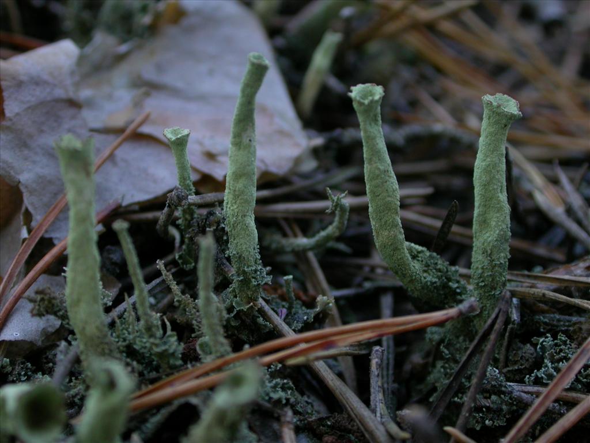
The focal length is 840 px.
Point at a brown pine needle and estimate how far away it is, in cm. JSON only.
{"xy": [310, 347], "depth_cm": 7.8}
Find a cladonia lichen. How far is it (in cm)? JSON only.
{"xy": [245, 189], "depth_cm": 8.3}
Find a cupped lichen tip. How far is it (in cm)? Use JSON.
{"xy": [503, 105], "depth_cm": 8.2}
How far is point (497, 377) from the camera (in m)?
0.085
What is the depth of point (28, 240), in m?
0.095
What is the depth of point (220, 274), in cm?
8.9
